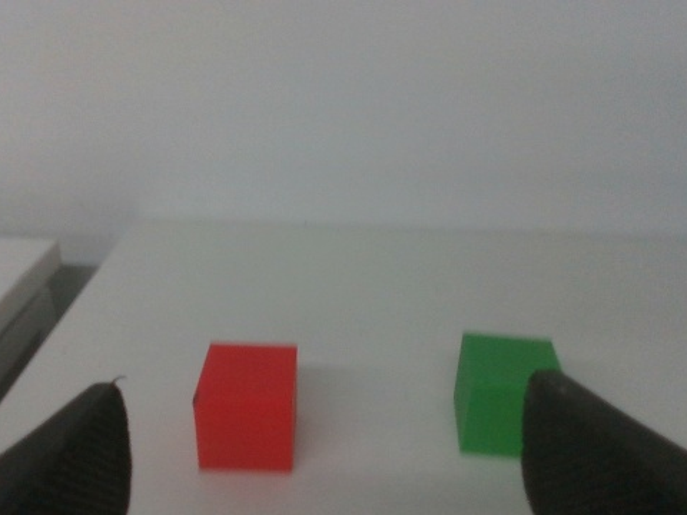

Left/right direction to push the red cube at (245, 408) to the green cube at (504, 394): right.
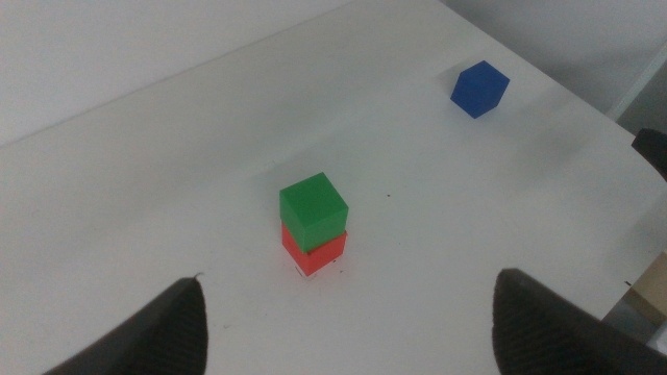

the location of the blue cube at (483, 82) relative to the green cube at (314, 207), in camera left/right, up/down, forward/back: 22.2 centimeters to the right, 16.2 centimeters up and 18.5 centimeters forward
